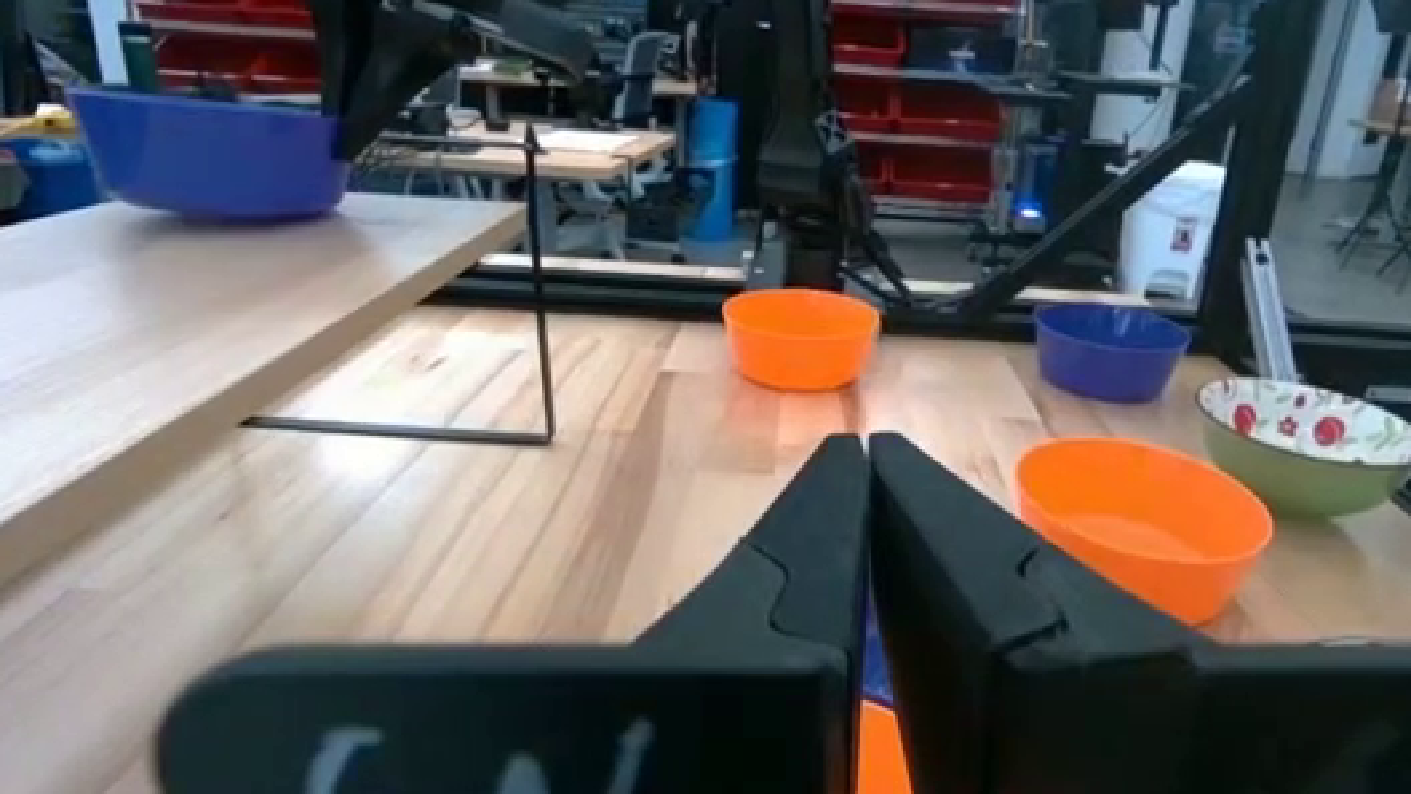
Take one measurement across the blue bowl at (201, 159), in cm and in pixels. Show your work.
True size ~ 5.1 cm
Edge pixels: (201, 218), (212, 104)
Apparent size = sqrt((212 - 201)**2 + (218 - 104)**2) = 115 px
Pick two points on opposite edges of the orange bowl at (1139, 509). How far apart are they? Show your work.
True size ~ 12.1 cm
Edge pixels: (1040, 445), (1243, 575)
Apparent size = sqrt((1243 - 1040)**2 + (575 - 445)**2) = 241 px
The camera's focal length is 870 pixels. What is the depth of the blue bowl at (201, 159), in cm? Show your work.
Distance = focal length * true size / apparent size = 870 * 5.1 / 115 = 38.6 cm
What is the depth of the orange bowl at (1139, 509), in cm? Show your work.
Distance = focal length * true size / apparent size = 870 * 12.1 / 241 = 43.7 cm
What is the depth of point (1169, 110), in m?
3.57
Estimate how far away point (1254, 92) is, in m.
0.69
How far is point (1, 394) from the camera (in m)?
0.23
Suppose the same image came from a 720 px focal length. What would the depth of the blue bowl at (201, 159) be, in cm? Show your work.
Distance = focal length * true size / apparent size = 720 * 5.1 / 115 = 31.9 cm
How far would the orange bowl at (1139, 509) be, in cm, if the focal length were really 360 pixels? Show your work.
Distance = focal length * true size / apparent size = 360 * 12.1 / 241 = 18.1 cm
